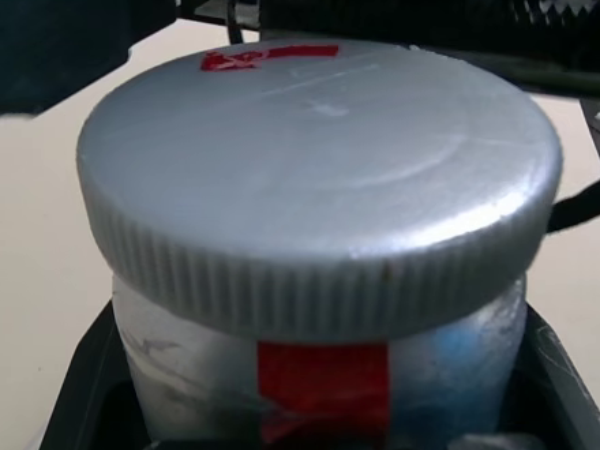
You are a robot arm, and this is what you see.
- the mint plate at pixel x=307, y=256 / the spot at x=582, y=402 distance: no mint plate in view
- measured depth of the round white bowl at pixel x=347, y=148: not in view
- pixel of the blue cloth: blue cloth not found
